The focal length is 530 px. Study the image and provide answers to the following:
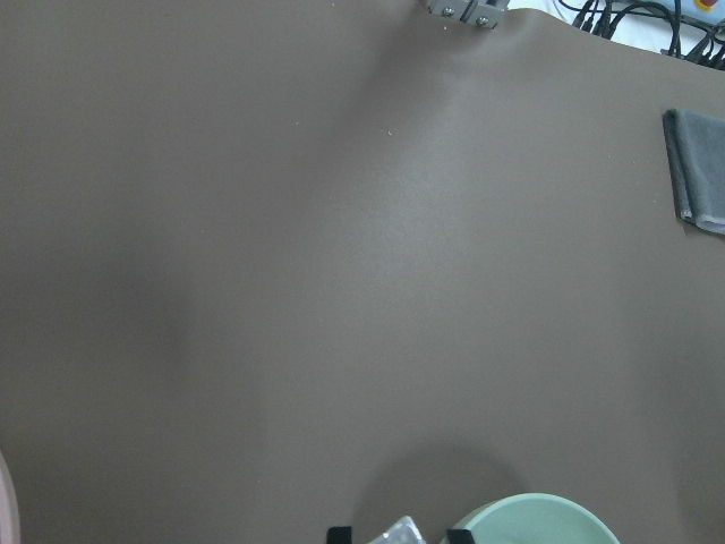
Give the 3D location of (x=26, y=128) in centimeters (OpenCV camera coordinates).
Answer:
(-21.3, -9.3, 33.3)

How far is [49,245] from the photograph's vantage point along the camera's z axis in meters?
0.315

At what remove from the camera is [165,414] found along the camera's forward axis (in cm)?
30.5

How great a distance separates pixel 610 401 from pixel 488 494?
0.124m

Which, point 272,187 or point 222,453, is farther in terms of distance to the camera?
point 272,187

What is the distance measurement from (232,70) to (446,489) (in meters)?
0.329

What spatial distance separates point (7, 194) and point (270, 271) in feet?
0.537

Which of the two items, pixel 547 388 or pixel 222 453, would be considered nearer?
pixel 222 453

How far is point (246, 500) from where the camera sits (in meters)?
0.304

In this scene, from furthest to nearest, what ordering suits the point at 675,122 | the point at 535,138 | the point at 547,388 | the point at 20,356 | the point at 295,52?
1. the point at 675,122
2. the point at 535,138
3. the point at 295,52
4. the point at 547,388
5. the point at 20,356

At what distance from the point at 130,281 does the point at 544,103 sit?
37.2cm

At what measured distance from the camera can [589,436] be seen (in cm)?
38.0

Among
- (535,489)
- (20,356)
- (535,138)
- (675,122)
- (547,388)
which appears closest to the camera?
(20,356)

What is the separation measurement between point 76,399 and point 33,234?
10.3 cm

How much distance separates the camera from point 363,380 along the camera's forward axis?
1.132 feet

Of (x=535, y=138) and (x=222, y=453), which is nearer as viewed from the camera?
(x=222, y=453)

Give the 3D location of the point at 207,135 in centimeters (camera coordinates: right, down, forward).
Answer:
(-10.8, -9.7, 36.7)

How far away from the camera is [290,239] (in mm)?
361

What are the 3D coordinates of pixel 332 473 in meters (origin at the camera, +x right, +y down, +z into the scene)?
(-0.019, 0.121, 0.322)

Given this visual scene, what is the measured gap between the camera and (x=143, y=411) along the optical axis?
0.992 feet

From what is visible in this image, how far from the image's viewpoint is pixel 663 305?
438 mm

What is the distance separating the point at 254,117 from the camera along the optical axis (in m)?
0.382

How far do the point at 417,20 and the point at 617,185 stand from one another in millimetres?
227
